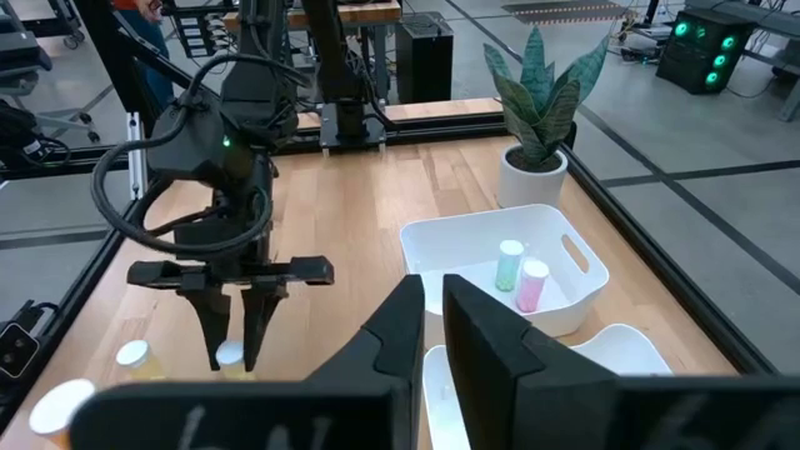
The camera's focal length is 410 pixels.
Which side of the photo, bottom or top, should a crop start from so that the small bottle @ (138, 358) disappears before the pink bottle @ (534, 270)?
A) bottom B) top
A
In the camera image, if the gripper moves a little to the right, is it moving away from or toward the pink bottle @ (534, 270)?
A) away from B) toward
B
If this photo were printed on thin paper and held up to a light, would the pink bottle @ (534, 270) look to the right or left of the small bottle @ (138, 358) when seen from the back?
A) left B) right
A
